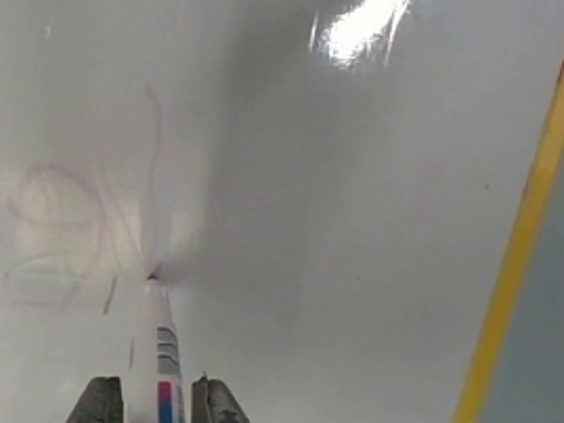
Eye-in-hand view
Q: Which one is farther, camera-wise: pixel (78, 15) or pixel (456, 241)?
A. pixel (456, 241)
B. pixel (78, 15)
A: A.
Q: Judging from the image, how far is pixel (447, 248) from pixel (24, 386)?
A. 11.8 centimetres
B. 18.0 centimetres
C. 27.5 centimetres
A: A.
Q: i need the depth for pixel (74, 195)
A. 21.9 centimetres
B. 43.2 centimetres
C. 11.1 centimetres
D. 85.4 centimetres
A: A.
